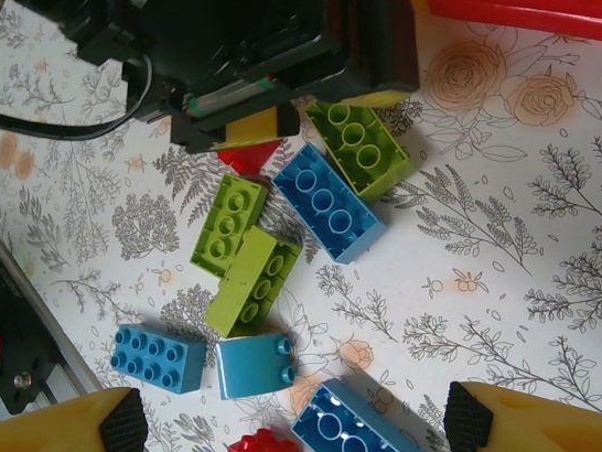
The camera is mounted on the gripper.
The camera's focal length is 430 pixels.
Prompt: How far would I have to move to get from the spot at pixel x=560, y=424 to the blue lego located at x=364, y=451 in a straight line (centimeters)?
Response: approx 15.8 centimeters

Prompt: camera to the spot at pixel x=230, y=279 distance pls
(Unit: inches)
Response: Around 9.5 inches.

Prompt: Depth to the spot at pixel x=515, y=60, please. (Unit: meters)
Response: The spot at pixel x=515, y=60 sits about 0.225 meters away.

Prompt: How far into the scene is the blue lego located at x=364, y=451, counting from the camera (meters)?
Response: About 0.206 meters from the camera.

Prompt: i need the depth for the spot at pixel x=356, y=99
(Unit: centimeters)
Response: 16.2 centimeters, roughly.

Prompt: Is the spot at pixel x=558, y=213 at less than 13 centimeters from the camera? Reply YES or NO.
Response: NO

